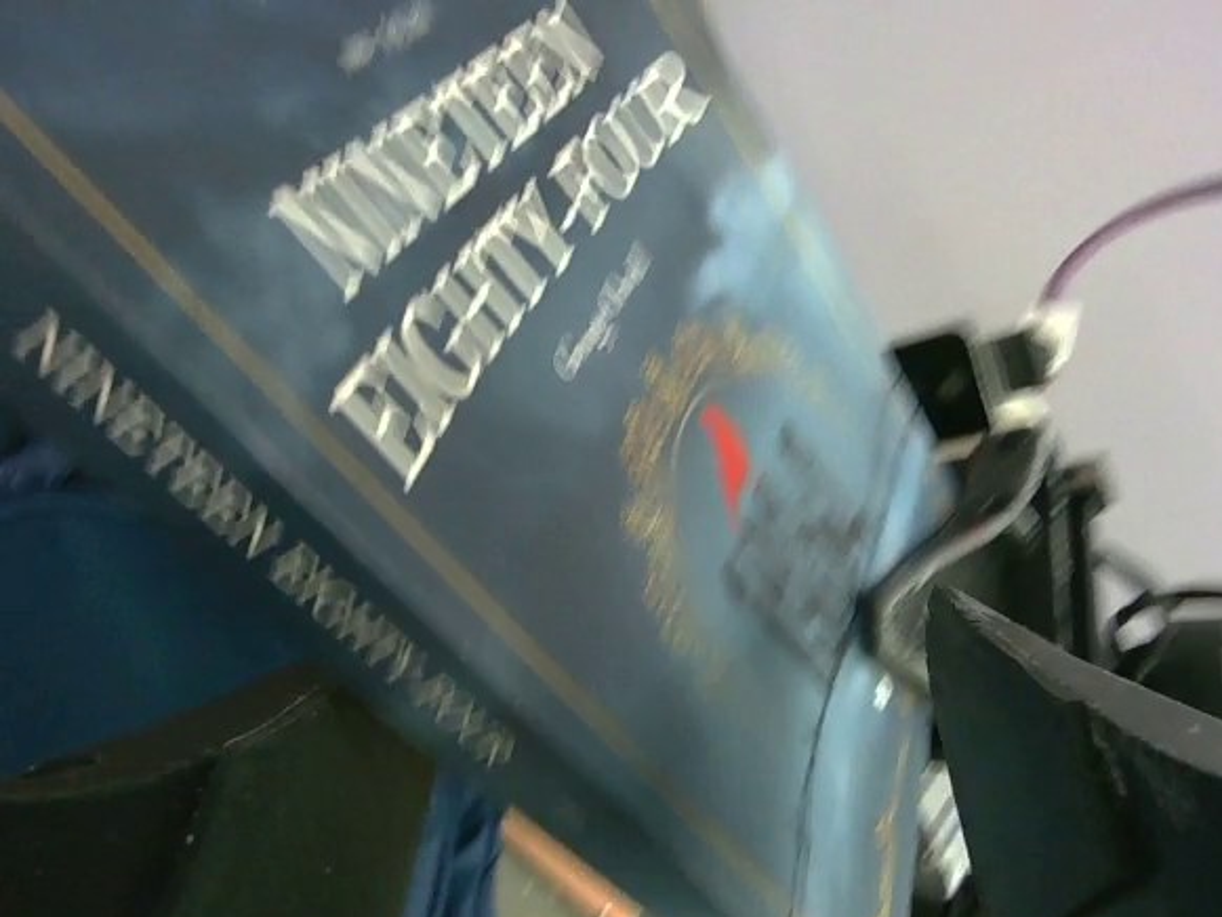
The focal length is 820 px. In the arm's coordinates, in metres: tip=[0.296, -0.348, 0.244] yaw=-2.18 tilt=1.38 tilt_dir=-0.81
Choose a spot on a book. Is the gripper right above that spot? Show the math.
Book: at (455, 303)
Going straight down, the gripper lands at: (688, 611)
Offset right in the image ≈ -0.062 m
Offset up in the image ≈ 0.024 m
Image right, in the arm's axes = (cos(yaw), sin(yaw)) = (cos(-2.18), sin(-2.18)) = (-0.572, -0.820)
Image up, in the arm's axes = (-sin(yaw), cos(yaw)) = (0.820, -0.572)
Move = offset right * image right + offset up * image up = -0.062 * (-0.572, -0.820) + 0.024 * (0.820, -0.572) = (0.055, 0.037) m
Goal = tip + move = (0.296, -0.348) + (0.055, 0.037) = (0.351, -0.311) m
Length of the move = sqrt(0.055^2 + 0.037^2) = 0.066 m
Lined up (within 0.02 m)? 0.066 >= 0.02, so no
